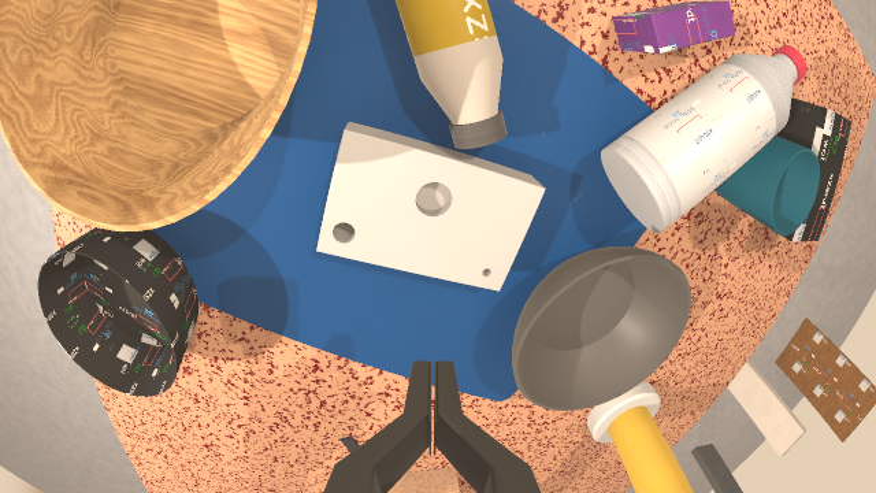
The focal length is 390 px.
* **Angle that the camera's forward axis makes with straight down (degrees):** 29 degrees
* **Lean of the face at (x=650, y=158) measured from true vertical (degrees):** 38 degrees
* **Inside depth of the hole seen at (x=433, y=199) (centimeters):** 0.9 centimeters
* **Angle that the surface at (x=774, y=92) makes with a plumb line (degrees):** 67 degrees
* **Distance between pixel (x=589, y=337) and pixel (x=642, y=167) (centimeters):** 17.6 centimeters
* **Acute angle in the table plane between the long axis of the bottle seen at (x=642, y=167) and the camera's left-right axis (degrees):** 36 degrees
